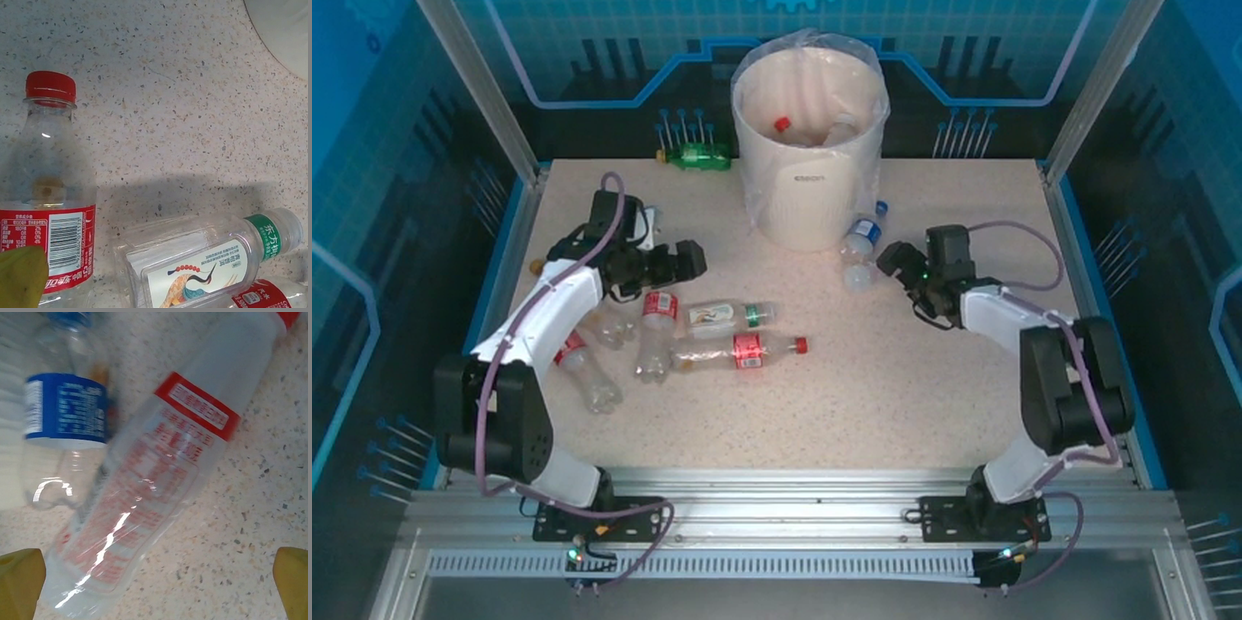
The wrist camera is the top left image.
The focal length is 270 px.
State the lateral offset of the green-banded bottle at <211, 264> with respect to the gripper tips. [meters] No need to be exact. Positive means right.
0.02

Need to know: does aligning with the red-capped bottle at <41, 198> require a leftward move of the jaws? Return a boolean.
True

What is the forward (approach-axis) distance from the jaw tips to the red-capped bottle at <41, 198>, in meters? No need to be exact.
0.06

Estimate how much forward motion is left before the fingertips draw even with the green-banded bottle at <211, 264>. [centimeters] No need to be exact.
7

